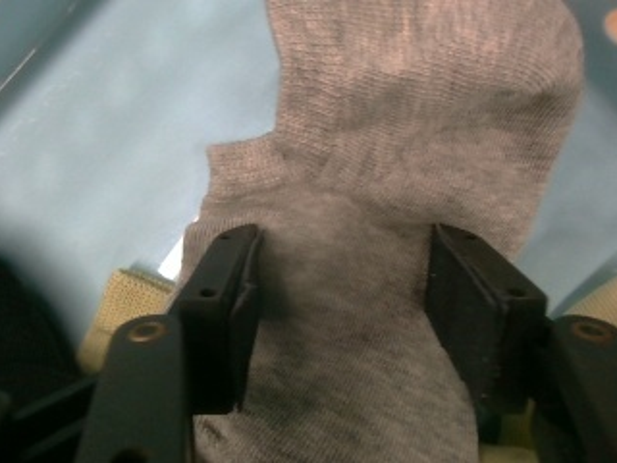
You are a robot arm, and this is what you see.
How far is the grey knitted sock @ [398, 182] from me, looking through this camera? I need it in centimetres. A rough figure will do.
The grey knitted sock @ [398, 182] sits about 9 centimetres away.

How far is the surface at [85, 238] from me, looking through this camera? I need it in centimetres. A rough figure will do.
The surface at [85, 238] sits about 11 centimetres away.

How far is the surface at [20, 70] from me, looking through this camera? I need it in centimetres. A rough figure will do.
The surface at [20, 70] sits about 11 centimetres away.

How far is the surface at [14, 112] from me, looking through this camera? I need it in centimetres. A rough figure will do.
The surface at [14, 112] sits about 11 centimetres away.

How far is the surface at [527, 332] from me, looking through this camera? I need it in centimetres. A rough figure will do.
The surface at [527, 332] sits about 7 centimetres away.

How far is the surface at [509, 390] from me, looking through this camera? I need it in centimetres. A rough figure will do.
The surface at [509, 390] sits about 7 centimetres away.

